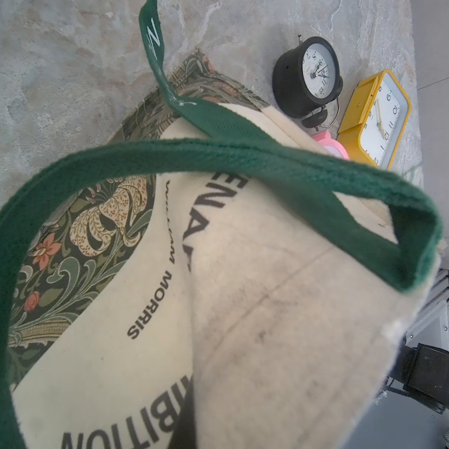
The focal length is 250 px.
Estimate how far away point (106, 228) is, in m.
0.177
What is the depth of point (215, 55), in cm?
32.6
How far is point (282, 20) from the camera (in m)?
0.368
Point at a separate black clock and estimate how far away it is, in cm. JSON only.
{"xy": [305, 73], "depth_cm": 36.1}
